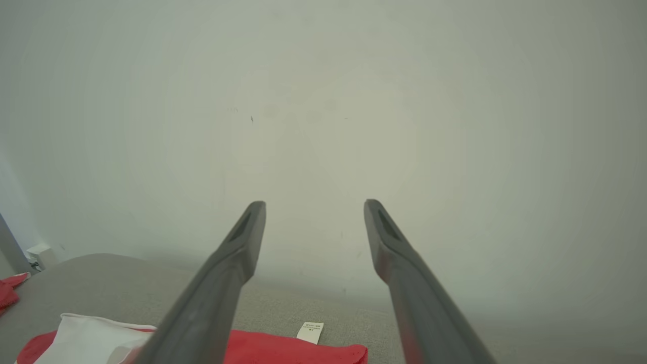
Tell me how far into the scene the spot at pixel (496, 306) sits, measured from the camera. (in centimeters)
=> 42.8 centimeters
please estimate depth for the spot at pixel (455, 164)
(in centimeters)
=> 37.1 centimeters
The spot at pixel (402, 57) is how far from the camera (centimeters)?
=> 34.2 centimeters
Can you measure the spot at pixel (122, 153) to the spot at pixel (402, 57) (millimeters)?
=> 652 millimeters
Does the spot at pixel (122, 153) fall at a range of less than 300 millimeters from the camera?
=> no
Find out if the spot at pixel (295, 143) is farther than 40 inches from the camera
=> no
